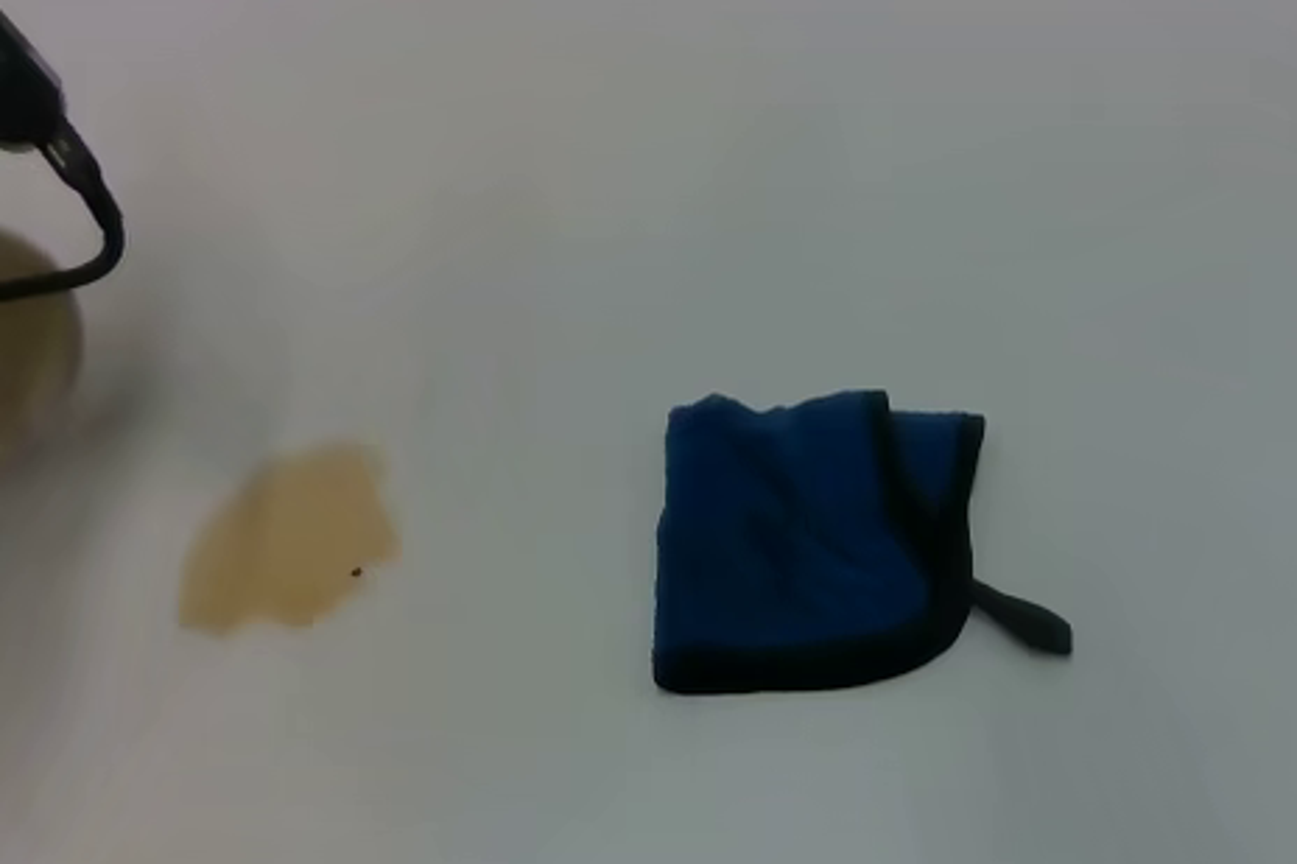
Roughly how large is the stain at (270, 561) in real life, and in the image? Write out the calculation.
True span ≈ 8.5 cm
Edges: (191, 626), (381, 470)
Span in the image = √((381 − 191)² + (626 − 470)²) = 246 px
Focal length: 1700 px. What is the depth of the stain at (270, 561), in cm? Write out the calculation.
Distance from the camera = focal length × true span / span in the image = 1700 × 8.5 / 246 = 58.7 cm
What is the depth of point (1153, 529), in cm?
58.1
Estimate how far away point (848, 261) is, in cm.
66.5
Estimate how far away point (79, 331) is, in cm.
66.2
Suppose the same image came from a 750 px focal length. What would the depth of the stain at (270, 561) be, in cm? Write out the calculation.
Distance from the camera = focal length × true span / span in the image = 750 × 8.5 / 246 = 25.9 cm
